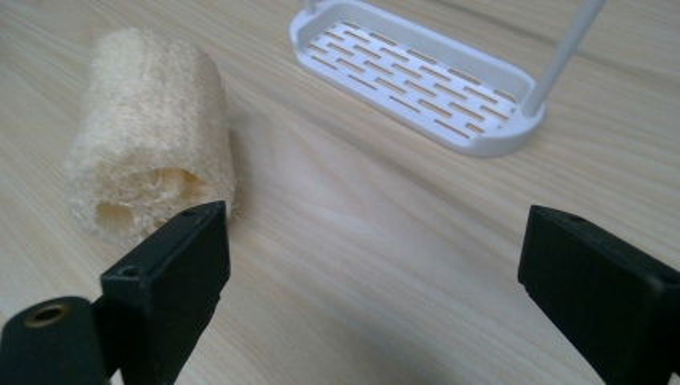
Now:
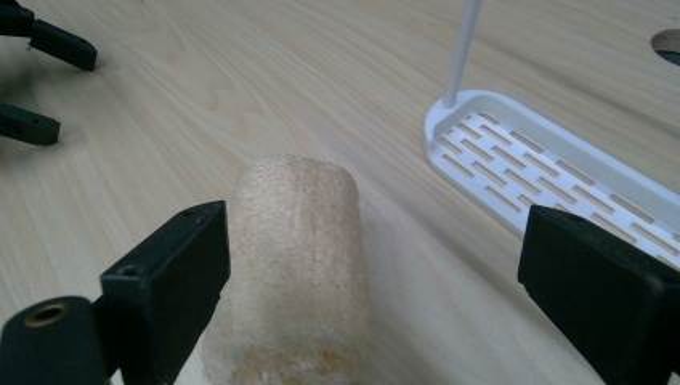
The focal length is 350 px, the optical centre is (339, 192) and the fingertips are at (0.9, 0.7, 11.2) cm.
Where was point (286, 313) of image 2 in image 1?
[133, 134]
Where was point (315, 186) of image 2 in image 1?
[165, 53]
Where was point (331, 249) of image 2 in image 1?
[180, 95]
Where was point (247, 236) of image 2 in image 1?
[101, 95]
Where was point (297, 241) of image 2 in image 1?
[146, 88]
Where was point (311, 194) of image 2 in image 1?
[162, 58]
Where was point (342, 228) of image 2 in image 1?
[193, 85]
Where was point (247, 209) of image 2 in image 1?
[100, 74]
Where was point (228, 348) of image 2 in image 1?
[83, 174]
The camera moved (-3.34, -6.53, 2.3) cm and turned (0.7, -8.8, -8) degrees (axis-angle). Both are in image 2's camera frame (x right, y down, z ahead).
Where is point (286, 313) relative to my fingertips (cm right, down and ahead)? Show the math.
In image 1: (133, 134)
Lens distortion: small
With the camera's turn undone = (133, 134) rotated by (-0.7, 8.8, 8) degrees = (209, 120)
Parallax in y = 120 - 313 = -193 px
Pixels from centre = 120 - 192 = -72 px
Depth = (focal length · move down - pixels from centre · move ahead) / parallax = (350 · (-6.53) - (-72) · 2.3) / (-193) = (-2285.5 - (-165.6)) / (-193) = -2119.9 / (-193) = 11.0 cm
Right of the camera = (x - centre x) · depth / focal length = (286 - 339) · 11.0 / 350 = -1.7 cm
Down from the camera = (y - centre y) · depth / focal length = (313 - 192) · 11.0 / 350 = 3.8 cm
From the fingertips = (right, down, depth) - fingertips = (-1.7, 3.8, 11.0) - (0.9, 0.7, 11.2) = (-2.6, 3.1, -0.2) cm
Is that point where the fingertips would close? no
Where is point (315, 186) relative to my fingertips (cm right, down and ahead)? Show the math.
In image 1: (165, 53)
Lens distortion: small
With the camera's turn undone = (165, 53) rotated by (-0.7, 8.8, 8) degrees = (247, 48)
Parallax in y = 48 - 186 = -138 px
Pixels from centre = 48 - 192 = -144 px
Depth = (focal length · move down - pixels from centre · move ahead) / parallax = (350 · (-6.53) - (-144) · 2.3) / (-138) = (-2285.5 - (-331.2)) / (-138) = -1954.3 / (-138) = 14.2 cm
Right of the camera = (x - centre x) · depth / focal length = (315 - 339) · 14.2 / 350 = -1.0 cm
Down from the camera = (y - centre y) · depth / focal length = (186 - 192) · 14.2 / 350 = -0.2 cm
From the fingertips = (right, down, depth) - fingertips = (-1.0, -0.2, 14.2) - (0.9, 0.7, 11.2) = (-1.9, -0.9, 3.0) cm
Is that point where the fingertips would close? no
